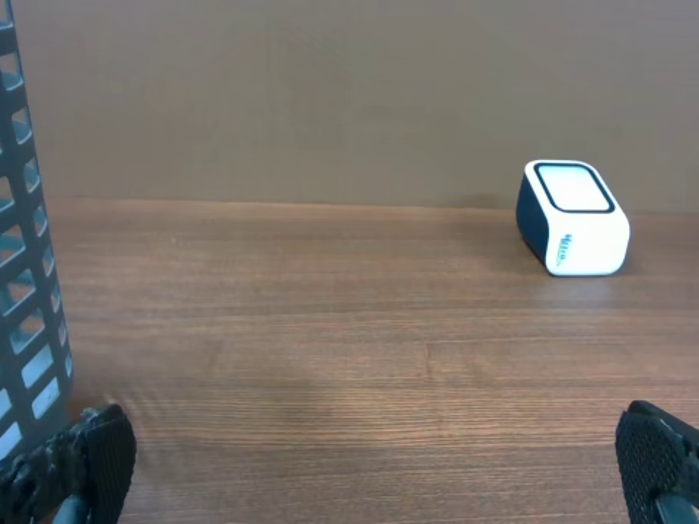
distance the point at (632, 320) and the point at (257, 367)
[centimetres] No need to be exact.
34
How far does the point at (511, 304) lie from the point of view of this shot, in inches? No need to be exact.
17
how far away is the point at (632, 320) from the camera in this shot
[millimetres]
419
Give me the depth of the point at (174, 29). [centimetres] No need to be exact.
53
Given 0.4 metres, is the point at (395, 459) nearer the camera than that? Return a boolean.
True
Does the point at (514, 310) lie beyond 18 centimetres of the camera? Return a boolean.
True
